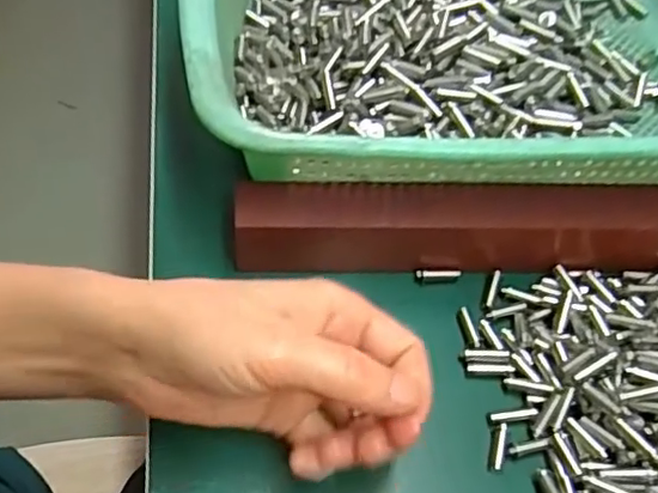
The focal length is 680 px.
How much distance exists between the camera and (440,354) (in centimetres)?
31.4

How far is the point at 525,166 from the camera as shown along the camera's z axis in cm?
31.7

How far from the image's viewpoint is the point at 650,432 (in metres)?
0.281

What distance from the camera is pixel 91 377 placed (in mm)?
242

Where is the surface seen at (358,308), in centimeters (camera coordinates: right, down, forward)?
(1.0, 2.4, 24.8)

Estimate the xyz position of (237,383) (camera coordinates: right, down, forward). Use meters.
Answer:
(-0.031, 0.046, 0.219)

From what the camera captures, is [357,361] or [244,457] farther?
[244,457]

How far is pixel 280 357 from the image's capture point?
0.217m

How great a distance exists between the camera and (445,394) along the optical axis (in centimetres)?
30.5

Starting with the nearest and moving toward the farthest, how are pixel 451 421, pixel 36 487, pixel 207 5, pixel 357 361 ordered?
pixel 357 361 < pixel 451 421 < pixel 207 5 < pixel 36 487

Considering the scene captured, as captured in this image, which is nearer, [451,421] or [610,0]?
[451,421]

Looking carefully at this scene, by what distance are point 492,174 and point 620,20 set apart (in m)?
0.184

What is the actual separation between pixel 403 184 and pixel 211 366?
14.4cm

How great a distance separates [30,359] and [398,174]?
17.6cm

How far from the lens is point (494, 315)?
0.325 metres

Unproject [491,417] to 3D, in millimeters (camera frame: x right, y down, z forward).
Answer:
(70, 76, 297)

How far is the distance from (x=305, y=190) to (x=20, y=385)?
0.150 m

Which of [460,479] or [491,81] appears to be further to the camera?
[491,81]

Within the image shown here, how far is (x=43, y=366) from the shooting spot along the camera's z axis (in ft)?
0.808

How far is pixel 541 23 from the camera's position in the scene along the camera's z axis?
37.6cm

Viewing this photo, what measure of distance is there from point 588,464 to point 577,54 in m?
0.220

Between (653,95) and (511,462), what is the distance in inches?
9.00

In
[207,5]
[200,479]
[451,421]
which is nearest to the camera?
[200,479]
